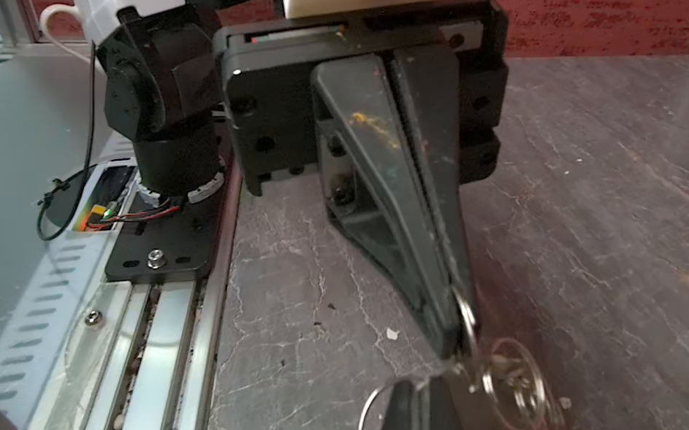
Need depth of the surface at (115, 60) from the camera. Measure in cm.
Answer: 34.5 cm.
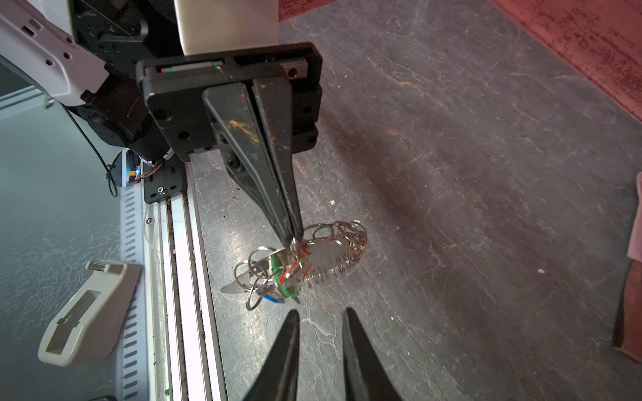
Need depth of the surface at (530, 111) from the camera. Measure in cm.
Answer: 38.3 cm.
